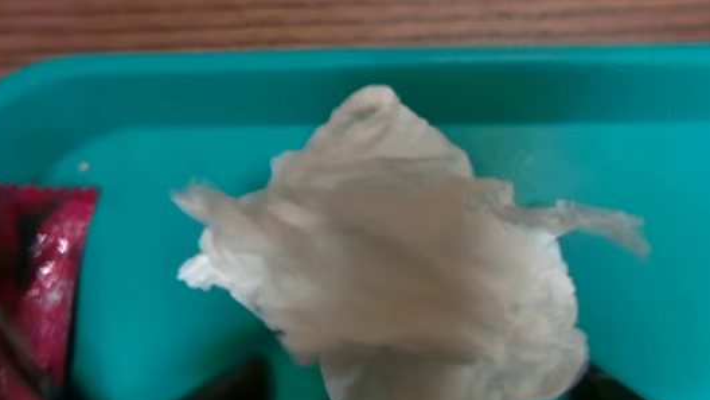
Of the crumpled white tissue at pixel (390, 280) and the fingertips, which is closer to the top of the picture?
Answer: The crumpled white tissue at pixel (390, 280) is nearer the top of the picture than the fingertips.
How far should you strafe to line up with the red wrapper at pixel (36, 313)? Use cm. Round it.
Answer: From here, 9 cm to the left.
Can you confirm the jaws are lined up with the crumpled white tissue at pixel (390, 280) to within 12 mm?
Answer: nope
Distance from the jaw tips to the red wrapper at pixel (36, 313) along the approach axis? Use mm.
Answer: The red wrapper at pixel (36, 313): 13 mm.
